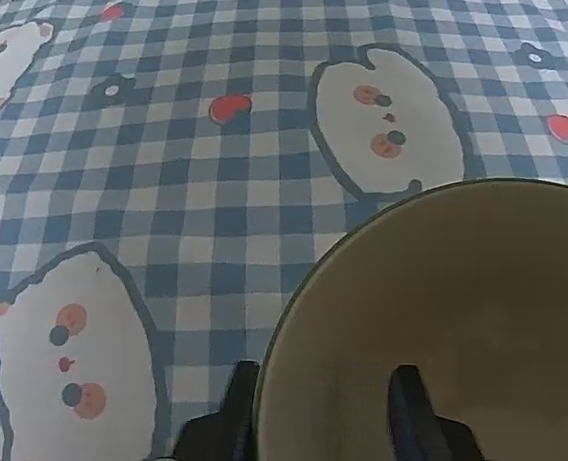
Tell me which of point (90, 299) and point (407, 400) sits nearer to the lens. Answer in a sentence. Comparing point (90, 299) and point (407, 400), the smaller distance from the camera belongs to point (407, 400).
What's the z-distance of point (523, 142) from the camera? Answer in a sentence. The camera sees point (523, 142) at a depth of 0.243 meters.
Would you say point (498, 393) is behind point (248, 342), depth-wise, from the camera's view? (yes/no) no
